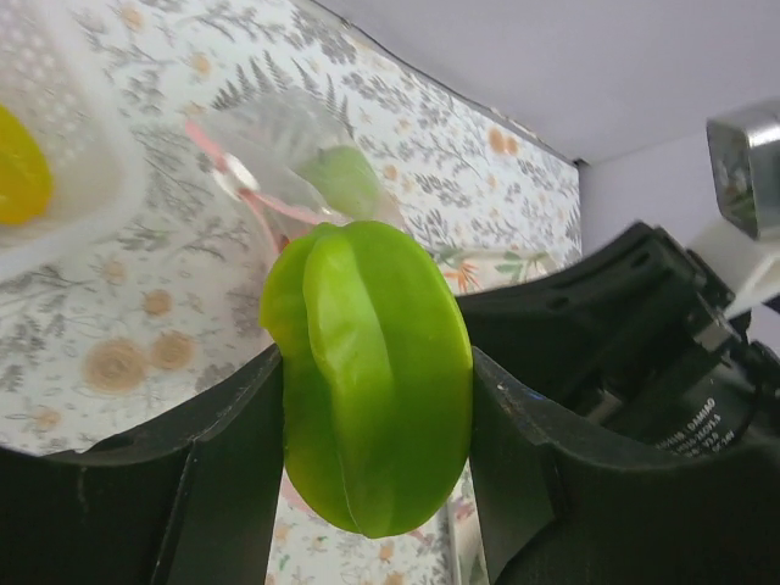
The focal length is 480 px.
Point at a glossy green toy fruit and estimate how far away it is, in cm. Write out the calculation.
Location: (361, 316)
Endpoints: (346, 226), (399, 533)
Size in pixels = √((399 − 346)² + (533 − 226)²) = 312 px
Physical size ≈ 8.2 cm
Depth = focal length × physical size ÷ size in pixels = 480 × 8.2 ÷ 312 = 12.6 cm
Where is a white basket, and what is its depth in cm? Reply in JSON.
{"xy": [55, 88], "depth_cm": 26.3}
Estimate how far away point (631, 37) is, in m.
0.56
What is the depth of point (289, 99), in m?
0.46
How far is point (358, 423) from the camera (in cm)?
11.7
